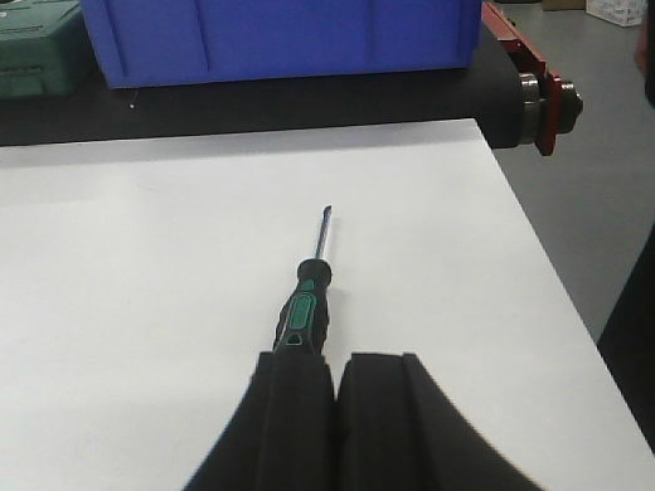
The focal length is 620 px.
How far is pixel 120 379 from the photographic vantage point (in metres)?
0.38

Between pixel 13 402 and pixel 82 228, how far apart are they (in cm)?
19.6

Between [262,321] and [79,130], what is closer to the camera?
[262,321]

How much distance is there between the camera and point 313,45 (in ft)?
2.33

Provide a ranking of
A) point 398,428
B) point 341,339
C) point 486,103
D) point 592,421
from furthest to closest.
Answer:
point 486,103, point 341,339, point 592,421, point 398,428

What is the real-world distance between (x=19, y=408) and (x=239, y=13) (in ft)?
1.60

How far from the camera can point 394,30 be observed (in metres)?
0.70

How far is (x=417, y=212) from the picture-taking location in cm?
50.6

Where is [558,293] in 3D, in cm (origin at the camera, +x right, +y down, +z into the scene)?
(15.1, 3.2, 40.6)

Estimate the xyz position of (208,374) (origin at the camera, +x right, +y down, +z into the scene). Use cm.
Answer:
(-7.0, 7.6, 37.1)

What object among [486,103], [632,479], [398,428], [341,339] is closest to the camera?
[398,428]

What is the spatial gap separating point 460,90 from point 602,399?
1.446 feet

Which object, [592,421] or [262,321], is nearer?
[592,421]

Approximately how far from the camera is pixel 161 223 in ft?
1.73

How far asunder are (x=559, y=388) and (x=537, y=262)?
118 mm

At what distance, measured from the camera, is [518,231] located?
470 mm

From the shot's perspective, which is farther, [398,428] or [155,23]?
[155,23]

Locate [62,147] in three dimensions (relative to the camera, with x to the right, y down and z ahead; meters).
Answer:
(-0.282, -0.105, 0.675)

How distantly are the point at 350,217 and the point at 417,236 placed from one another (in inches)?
2.45

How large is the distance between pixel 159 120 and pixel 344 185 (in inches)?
10.69

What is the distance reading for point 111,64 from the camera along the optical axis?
73.0 cm

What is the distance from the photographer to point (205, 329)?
406 millimetres

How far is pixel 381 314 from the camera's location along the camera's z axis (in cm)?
40.3
